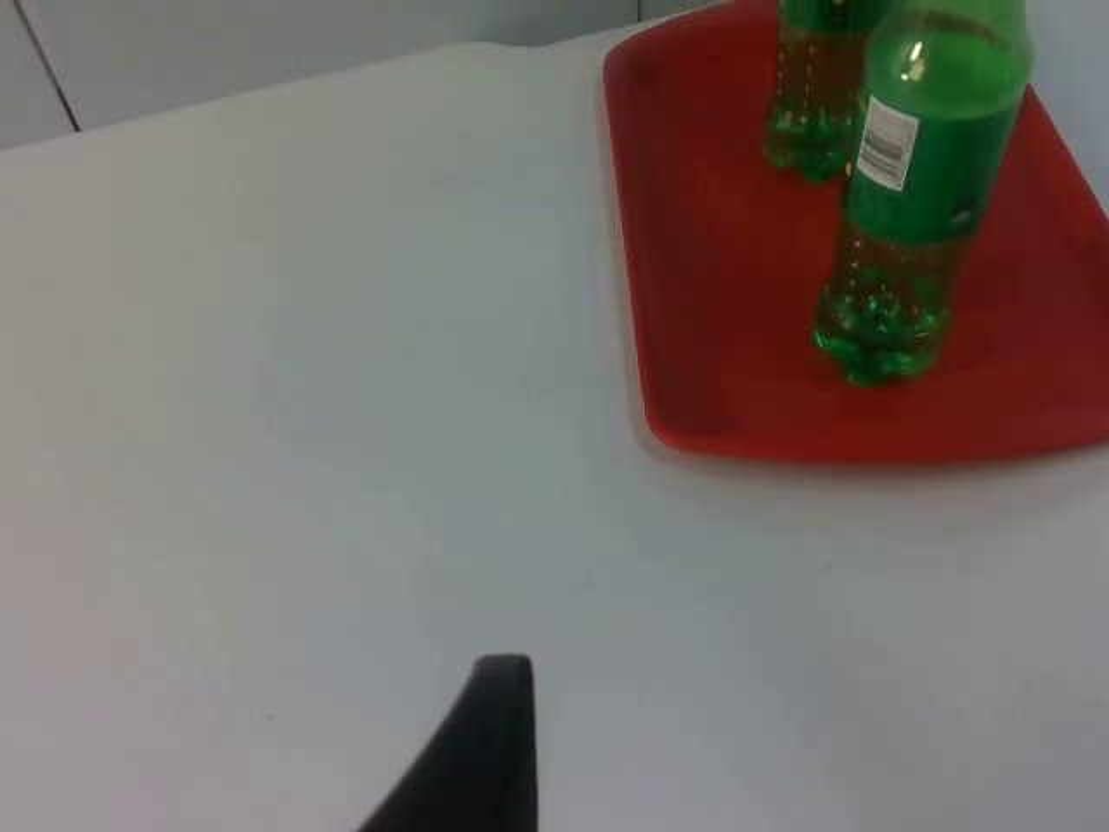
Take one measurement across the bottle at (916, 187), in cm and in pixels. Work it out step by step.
Actual size ≈ 5.5 cm
Edge pixels: (848, 174), (986, 201)
Size in pixels = √((986 − 848)² + (201 − 174)²) = 141 px
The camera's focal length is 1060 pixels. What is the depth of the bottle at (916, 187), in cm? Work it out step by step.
Depth = focal length × actual size ÷ size in pixels = 1060 × 5.5 ÷ 141 = 41.3 cm
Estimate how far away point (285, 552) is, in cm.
47.5
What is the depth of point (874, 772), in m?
0.397
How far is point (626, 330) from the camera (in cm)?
55.2
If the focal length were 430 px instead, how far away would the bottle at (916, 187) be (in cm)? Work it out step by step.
Depth = focal length × actual size ÷ size in pixels = 430 × 5.5 ÷ 141 = 16.8 cm
